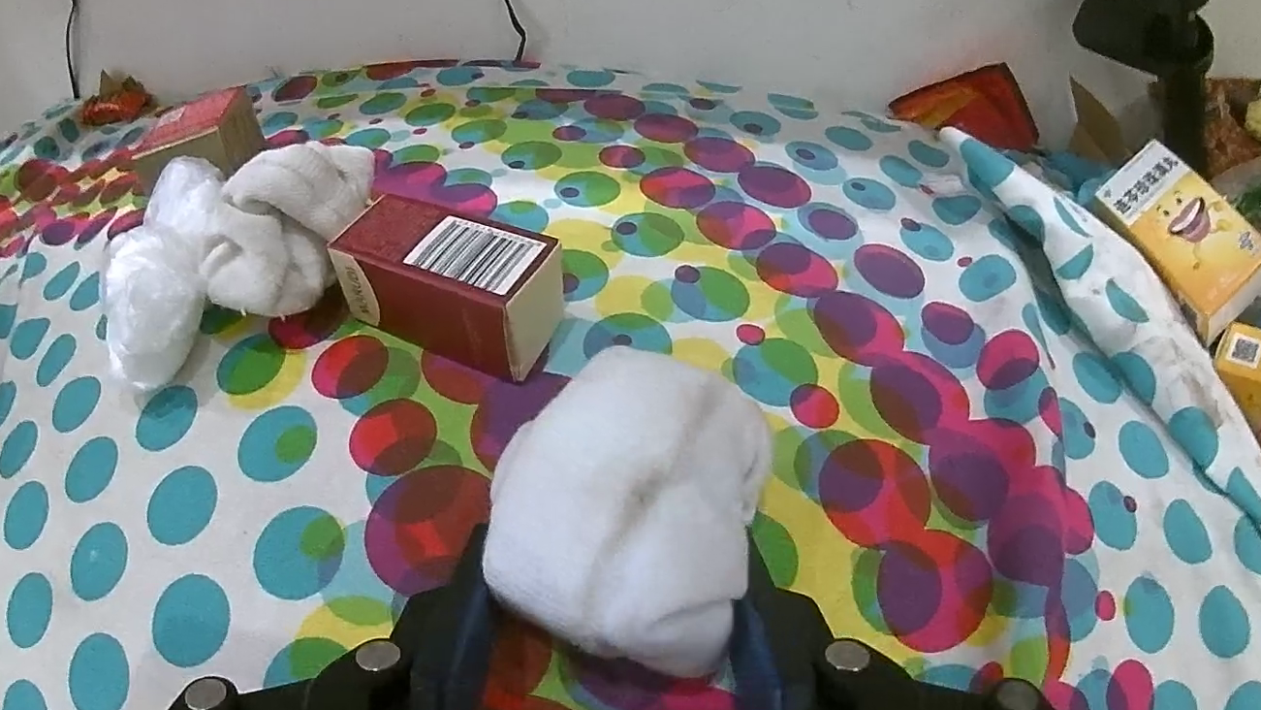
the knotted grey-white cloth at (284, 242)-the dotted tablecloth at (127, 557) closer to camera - the dotted tablecloth
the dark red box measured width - 3.8 centimeters
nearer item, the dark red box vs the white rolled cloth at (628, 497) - the white rolled cloth
